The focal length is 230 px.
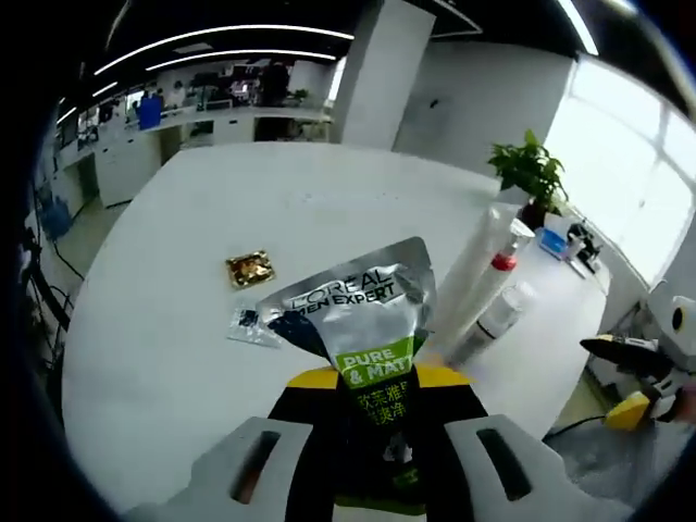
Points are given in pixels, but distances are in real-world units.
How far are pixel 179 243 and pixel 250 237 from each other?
0.436ft

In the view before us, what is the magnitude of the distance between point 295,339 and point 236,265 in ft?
0.788

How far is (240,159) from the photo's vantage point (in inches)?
23.82

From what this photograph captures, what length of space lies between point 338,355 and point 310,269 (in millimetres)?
236

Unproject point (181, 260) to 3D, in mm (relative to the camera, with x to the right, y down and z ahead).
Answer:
(-286, -11, 260)

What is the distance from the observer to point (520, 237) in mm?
201

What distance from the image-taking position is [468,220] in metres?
0.624

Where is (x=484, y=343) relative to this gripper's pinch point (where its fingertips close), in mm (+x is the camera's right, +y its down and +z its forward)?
(117, 25, 78)

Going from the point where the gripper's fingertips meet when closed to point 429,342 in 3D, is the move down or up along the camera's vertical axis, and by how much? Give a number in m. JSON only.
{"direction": "down", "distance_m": 0.043}

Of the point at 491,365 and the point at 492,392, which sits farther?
the point at 491,365

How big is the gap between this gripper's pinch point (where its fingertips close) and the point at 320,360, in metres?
0.120

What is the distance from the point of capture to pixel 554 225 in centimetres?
63.6

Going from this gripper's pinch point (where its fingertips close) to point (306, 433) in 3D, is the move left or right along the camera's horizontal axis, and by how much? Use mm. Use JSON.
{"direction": "left", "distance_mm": 17}

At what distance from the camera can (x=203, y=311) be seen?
0.219 m

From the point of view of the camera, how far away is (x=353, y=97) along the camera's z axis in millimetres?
2014

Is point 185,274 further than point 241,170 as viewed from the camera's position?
No

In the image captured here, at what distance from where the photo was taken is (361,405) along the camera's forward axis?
8.9 centimetres

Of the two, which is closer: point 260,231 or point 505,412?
point 505,412

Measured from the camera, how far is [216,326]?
21.2cm

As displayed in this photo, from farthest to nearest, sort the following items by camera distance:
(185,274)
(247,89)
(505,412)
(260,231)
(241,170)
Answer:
1. (247,89)
2. (241,170)
3. (260,231)
4. (185,274)
5. (505,412)

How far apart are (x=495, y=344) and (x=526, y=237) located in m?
0.173

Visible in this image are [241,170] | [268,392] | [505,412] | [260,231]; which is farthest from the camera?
[241,170]

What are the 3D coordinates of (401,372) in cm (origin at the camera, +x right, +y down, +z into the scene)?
(1.4, 4.7, 9.6)

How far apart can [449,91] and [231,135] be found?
2634 millimetres

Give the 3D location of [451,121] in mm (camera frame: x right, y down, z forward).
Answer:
(1032, -1852, 2358)

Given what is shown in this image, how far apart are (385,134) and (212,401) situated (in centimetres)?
298.8

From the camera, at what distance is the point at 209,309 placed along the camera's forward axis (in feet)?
0.736
